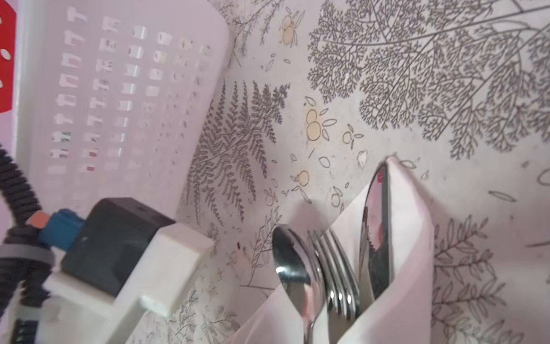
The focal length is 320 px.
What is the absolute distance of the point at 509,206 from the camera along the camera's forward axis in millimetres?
87

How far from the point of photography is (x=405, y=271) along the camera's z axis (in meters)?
0.108

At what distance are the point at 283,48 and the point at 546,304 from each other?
172 millimetres

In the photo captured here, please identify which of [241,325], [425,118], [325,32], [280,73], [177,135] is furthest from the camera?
[177,135]

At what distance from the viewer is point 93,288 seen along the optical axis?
142mm

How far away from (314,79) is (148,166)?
6.20 inches

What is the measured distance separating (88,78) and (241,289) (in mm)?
147

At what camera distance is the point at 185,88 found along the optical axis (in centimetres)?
24.6

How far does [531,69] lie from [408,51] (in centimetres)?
4.7

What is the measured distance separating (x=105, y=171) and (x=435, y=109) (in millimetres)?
222

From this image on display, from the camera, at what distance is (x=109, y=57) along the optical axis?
8.29 inches

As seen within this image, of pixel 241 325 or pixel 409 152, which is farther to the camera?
pixel 241 325

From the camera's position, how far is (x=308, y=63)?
0.572 ft

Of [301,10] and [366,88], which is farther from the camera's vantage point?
[301,10]

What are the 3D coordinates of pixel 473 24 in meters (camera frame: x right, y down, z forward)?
(0.069, -0.048, 0.101)

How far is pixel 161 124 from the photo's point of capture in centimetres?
25.5

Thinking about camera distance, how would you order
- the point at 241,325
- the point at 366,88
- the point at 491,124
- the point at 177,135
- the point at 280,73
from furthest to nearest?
the point at 177,135, the point at 241,325, the point at 280,73, the point at 366,88, the point at 491,124

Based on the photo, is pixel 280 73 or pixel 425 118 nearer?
pixel 425 118

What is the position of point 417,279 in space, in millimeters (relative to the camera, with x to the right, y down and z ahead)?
(51, 36, 104)

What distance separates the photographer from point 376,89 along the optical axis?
13.5cm

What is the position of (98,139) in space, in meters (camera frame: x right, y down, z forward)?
(-0.108, -0.018, 0.233)

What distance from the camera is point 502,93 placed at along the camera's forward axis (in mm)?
91

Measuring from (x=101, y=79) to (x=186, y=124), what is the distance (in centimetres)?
6.5
